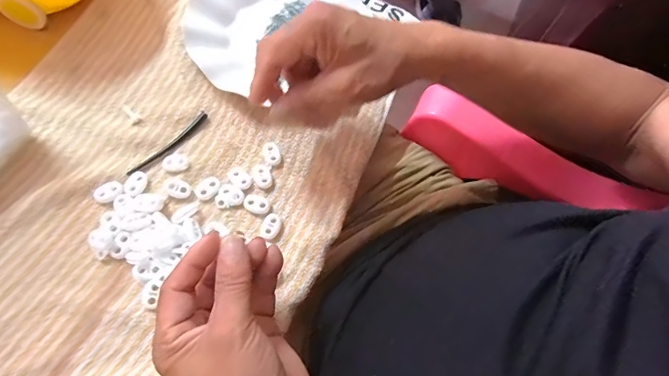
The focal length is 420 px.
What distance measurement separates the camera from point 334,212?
0.367 m

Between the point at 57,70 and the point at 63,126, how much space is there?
0.061 meters

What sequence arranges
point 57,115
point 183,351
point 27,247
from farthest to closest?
point 57,115 → point 27,247 → point 183,351

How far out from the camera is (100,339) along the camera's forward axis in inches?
12.14

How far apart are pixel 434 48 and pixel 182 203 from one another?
23.8 centimetres

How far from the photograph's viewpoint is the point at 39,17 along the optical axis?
0.394 metres

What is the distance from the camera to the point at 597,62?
0.350 m

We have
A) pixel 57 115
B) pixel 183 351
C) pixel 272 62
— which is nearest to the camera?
pixel 183 351

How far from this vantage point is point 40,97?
1.235 feet

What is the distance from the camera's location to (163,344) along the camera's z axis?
0.815ft

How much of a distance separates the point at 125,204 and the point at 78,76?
0.145 metres

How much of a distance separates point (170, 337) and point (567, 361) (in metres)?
0.222

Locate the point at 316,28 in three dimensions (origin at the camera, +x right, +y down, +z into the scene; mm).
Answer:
(-12, -106, 276)

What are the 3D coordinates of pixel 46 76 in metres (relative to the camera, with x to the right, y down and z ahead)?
(-0.267, -0.103, 0.386)

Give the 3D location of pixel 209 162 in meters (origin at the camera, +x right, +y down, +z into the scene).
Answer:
(-0.111, -0.023, 0.369)

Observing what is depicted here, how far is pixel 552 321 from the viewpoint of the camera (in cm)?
24.0

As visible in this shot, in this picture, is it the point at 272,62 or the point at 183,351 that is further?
the point at 272,62

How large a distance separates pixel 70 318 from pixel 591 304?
35.2 cm

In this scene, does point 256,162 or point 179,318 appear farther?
point 256,162

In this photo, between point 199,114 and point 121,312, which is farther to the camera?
point 199,114

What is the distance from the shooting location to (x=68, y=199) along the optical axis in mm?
343

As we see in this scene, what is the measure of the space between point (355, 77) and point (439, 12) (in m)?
0.963

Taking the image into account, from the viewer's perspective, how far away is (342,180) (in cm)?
38.0
